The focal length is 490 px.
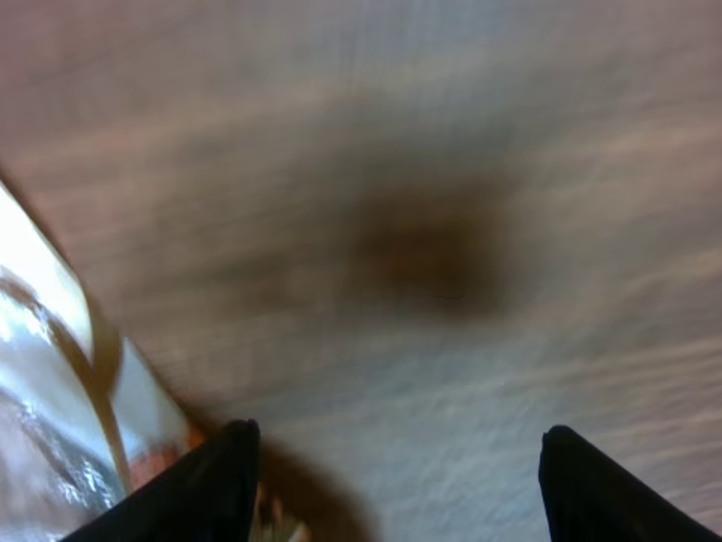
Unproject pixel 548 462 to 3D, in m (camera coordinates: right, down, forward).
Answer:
(0.035, 0.036, 0.089)

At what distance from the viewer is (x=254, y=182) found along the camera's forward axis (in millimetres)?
127

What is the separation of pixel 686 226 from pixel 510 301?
0.05m

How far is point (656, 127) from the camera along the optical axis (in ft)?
0.39

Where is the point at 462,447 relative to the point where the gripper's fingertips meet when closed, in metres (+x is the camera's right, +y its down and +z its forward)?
(0.021, 0.016, 0.042)

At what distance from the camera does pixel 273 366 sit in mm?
135

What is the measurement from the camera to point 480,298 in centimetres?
12.9

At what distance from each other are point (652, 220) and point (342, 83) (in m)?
0.09

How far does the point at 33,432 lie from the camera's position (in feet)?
0.47

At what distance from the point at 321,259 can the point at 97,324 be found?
63 mm

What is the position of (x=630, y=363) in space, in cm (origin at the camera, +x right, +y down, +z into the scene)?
(7.5, 2.6, 12.9)

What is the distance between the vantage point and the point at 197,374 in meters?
0.14

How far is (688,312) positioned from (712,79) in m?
0.06

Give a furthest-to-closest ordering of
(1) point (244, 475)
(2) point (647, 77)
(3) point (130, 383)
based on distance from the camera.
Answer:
(3) point (130, 383) → (2) point (647, 77) → (1) point (244, 475)

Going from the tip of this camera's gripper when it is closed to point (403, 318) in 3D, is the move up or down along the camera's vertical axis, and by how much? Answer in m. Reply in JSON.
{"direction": "up", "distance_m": 0.022}

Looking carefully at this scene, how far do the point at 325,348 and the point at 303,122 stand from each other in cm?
5.9

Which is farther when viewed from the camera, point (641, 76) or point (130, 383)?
point (130, 383)

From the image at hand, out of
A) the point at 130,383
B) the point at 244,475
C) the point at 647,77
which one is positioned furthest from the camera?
the point at 130,383

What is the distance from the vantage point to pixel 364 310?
13.1 centimetres

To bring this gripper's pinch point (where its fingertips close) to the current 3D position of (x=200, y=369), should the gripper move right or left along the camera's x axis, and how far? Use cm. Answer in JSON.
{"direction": "left", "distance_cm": 5.1}

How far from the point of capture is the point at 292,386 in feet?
0.45

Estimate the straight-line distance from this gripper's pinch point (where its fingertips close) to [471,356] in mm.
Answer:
45

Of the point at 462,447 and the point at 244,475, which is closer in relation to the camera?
the point at 244,475

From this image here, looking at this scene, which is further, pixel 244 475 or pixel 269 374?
pixel 269 374

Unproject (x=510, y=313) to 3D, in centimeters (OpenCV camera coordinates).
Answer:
(4.1, 1.2, 12.9)

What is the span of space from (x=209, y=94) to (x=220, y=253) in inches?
1.57

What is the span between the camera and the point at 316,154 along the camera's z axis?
0.410ft
